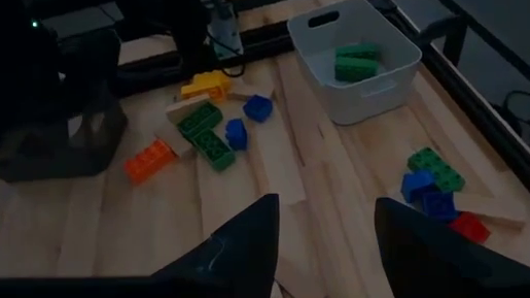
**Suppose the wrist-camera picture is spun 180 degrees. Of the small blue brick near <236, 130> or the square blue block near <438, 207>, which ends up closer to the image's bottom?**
The small blue brick.

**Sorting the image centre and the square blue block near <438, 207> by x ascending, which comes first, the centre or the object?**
The centre.

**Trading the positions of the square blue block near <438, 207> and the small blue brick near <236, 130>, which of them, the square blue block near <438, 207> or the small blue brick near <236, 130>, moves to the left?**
The square blue block.

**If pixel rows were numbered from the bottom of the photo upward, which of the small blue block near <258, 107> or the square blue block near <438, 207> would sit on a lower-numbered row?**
The square blue block.

